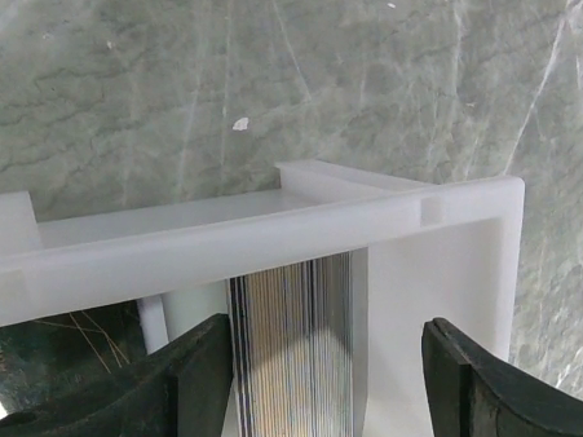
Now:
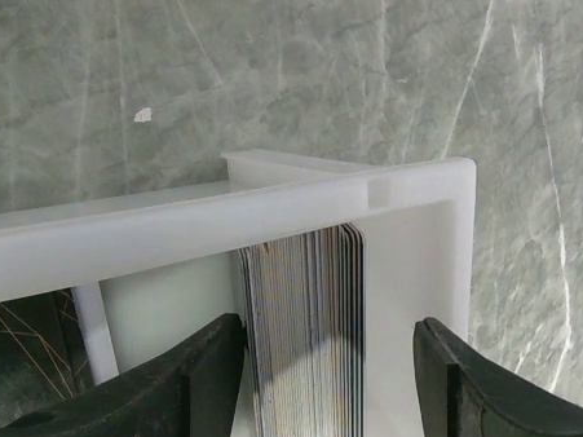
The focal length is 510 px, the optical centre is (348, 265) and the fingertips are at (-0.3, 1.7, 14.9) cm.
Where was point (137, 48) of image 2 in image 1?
[242, 64]
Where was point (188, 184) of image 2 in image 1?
[274, 188]
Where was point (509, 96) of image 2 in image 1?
[568, 124]
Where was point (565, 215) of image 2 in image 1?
out of view
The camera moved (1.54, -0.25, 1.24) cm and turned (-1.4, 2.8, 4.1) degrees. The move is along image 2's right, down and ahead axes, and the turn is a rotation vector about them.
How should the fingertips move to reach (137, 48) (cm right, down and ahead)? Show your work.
Same point in image 1: (242, 64)
Lens distortion: small
With the camera's turn undone = (242, 64) rotated by (1.4, -2.8, -4.1) degrees = (200, 56)
Disparity in x = 200 - 137 = 63 px
Pixels from centre = 200 - 348 = -148 px
Depth = (focal length · move right - pixels from centre · move ahead) / disparity = (510 · 1.54 - (-148) · 1.24) / 63 = (785.4 - (-183.52)) / 63 = 968.92 / 63 = 15.4 cm
Right of the camera = (x - centre x) · depth / focal length = (137 - 348) · 15.4 / 510 = -6.4 cm
Down from the camera = (y - centre y) · depth / focal length = (48 - 265) · 15.4 / 510 = -6.6 cm
From the fingertips = (right, down, depth) - fingertips = (-6.4, -6.6, 15.4) - (-0.3, 1.7, 14.9) = (-6.1, -8.3, 0.5) cm
Between the fingers? no
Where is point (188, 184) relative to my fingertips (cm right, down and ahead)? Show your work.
Same point in image 1: (274, 188)
Lens distortion: small
With the camera's turn undone = (274, 188) rotated by (1.4, -2.8, -4.1) degrees = (242, 181)
Disparity in x = 242 - 188 = 54 px
Pixels from centre = 242 - 348 = -106 px
Depth = (focal length · move right - pixels from centre · move ahead) / disparity = (510 · 1.54 - (-106) · 1.24) / 54 = (785.4 - (-131.44)) / 54 = 916.84 / 54 = 17.0 cm
Right of the camera = (x - centre x) · depth / focal length = (188 - 348) · 17.0 / 510 = -5.3 cm
Down from the camera = (y - centre y) · depth / focal length = (184 - 265) · 17.0 / 510 = -2.7 cm
From the fingertips = (right, down, depth) - fingertips = (-5.3, -2.7, 17.0) - (-0.3, 1.7, 14.9) = (-5.0, -4.4, 2.1) cm
Between the fingers? no
